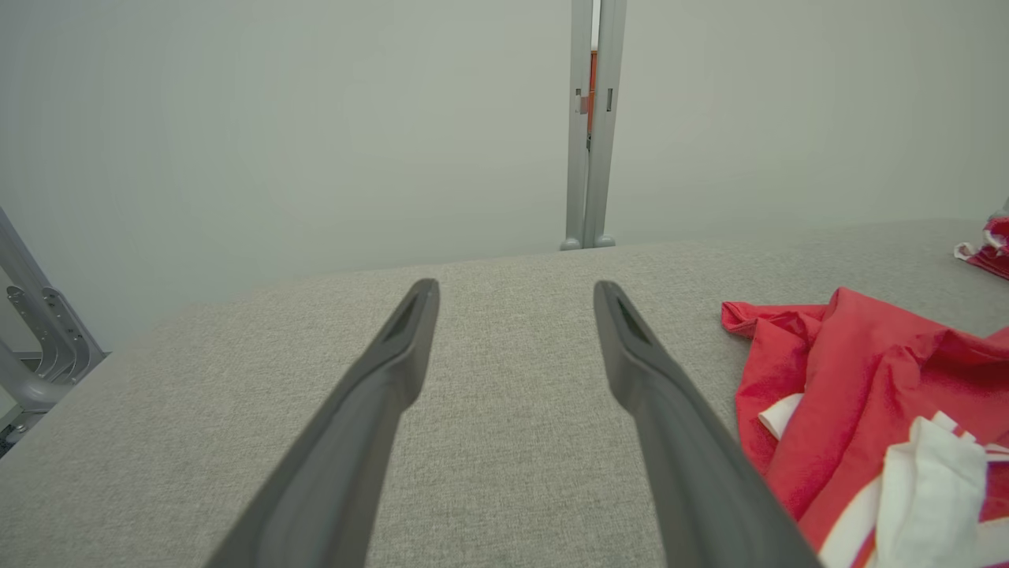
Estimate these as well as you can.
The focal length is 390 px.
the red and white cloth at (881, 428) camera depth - 6.8 in
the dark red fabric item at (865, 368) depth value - 7.9 in
